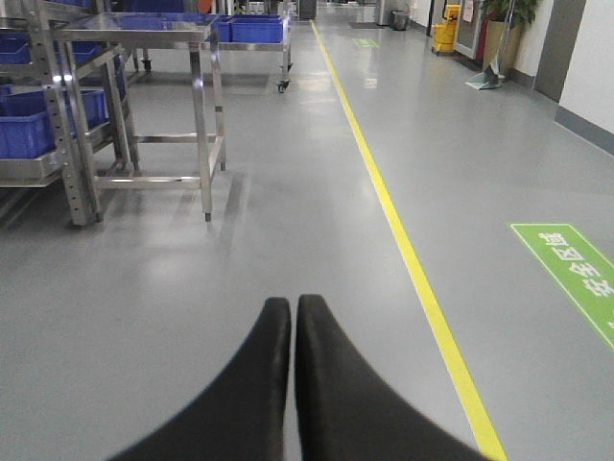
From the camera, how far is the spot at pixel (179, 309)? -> Approximately 5.1 feet.
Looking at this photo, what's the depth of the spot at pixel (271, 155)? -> Approximately 9.1 feet.
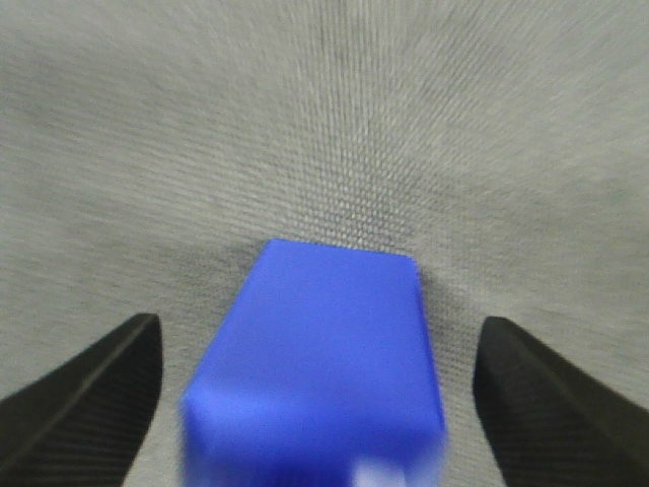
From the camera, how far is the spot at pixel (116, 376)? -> Approximately 0.3 feet.
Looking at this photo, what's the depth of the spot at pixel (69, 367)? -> Approximately 0.3 feet.
